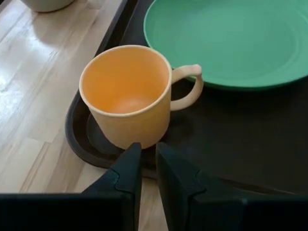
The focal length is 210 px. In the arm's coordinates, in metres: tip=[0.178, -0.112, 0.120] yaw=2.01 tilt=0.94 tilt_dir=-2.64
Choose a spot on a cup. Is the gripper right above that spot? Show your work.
Cup: at (127, 96)
Where the gripper would land: (153, 204)
Gap right in the image ≈ -0.025 m
Gap up in the image ≈ 0.118 m
Image right, in the arm's axes = (cos(yaw), sin(yaw)) = (cos(2.01), sin(2.01)) = (-0.425, 0.905)
Image up, in the arm's axes = (-sin(yaw), cos(yaw)) = (-0.905, -0.425)
Move = gap right × image right + gap up × image up = -0.025 × (-0.425, 0.905) + 0.118 × (-0.905, -0.425) = (-0.096, -0.073) m
Goal = tip + move = (0.178, -0.112) + (-0.096, -0.073) = (0.082, -0.185) m
Length of the move = √((-0.096)² + (-0.073)²) = 0.121 m
Lined up (within 0.02 m)? 0.121 ≥ 0.02, so no
